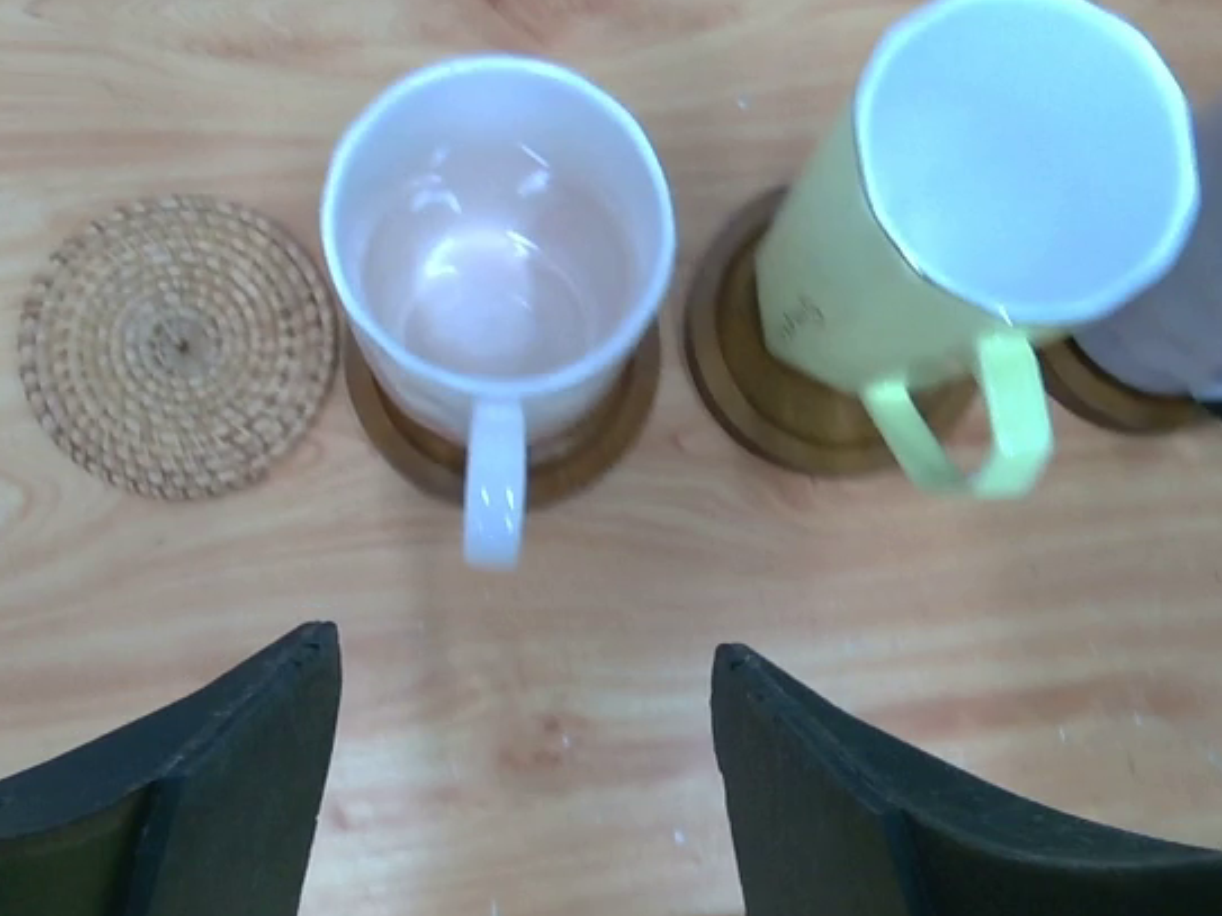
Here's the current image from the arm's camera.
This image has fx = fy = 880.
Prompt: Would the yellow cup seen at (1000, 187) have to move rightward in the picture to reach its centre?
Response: No.

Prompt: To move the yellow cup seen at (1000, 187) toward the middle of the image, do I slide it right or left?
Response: Left.

